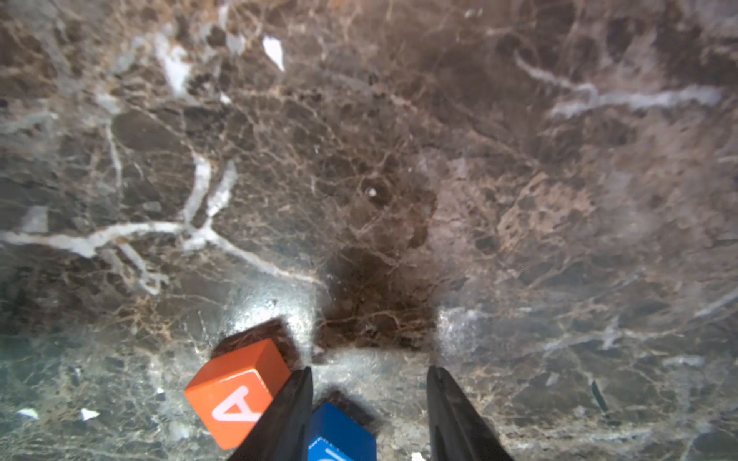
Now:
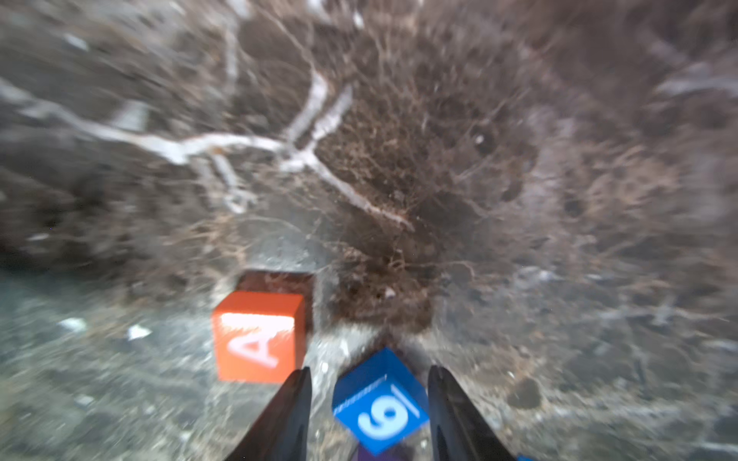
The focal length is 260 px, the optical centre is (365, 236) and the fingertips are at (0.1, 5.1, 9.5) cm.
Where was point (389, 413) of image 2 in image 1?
out of view
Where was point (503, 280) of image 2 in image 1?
[430, 324]
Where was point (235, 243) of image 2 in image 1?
[158, 322]
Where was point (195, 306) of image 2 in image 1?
[135, 384]
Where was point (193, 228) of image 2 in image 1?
[117, 313]
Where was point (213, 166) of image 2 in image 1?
[121, 254]
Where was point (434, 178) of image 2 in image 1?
[336, 235]
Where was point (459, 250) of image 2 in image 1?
[378, 301]
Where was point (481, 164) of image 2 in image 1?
[380, 216]
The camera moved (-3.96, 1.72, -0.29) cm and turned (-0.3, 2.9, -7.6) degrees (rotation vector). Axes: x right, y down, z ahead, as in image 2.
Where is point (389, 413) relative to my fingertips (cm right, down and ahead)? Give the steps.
Same point in image 1: out of view, so can't triangulate
Estimated depth ≈ 10.2 cm
Right of the camera ≈ 0.9 cm
Down from the camera ≈ 6.5 cm
From the fingertips = (right, down, depth) − fingertips = (0.9, 6.5, 10.2) − (0.1, 5.1, 9.5) = (0.8, 1.4, 0.7) cm
Between the fingers? maybe
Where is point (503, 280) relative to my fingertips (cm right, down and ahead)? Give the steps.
Same point in image 1: (430, 324)
Lens distortion: small
Corrected for the turn = (430, 324) rotated by (0.3, -2.9, 7.6) degrees = (404, 328)
Disparity in x = 404 − 503 = -99 px
Pixels from centre = 404 − 365 = 39 px
Depth = (focal length × move right − pixels from centre × move ahead) / disparity = (260 × (-3.96) − 39 × (-0.29)) / (-99) = (-1029.6 − (-11.31)) / (-99) = -1018.29 / (-99) = 10.3 cm
Right of the camera = (x − centre x) × depth / focal length = (503 − 365) × 10.3 / 260 = 5.5 cm
Down from the camera = (y − centre y) × depth / focal length = (280 − 236) × 10.3 / 260 = 1.7 cm
From the fingertips = (right, down, depth) − fingertips = (5.5, 1.7, 10.3) − (0.1, 5.1, 9.5) = (5.4, -3.4, 0.8) cm
Between the fingers? no
